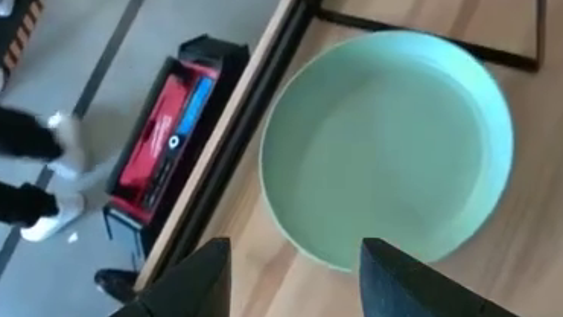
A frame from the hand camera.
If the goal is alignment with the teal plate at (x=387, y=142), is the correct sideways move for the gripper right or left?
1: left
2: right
2

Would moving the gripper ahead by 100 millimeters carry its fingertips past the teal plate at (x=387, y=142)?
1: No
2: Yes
1

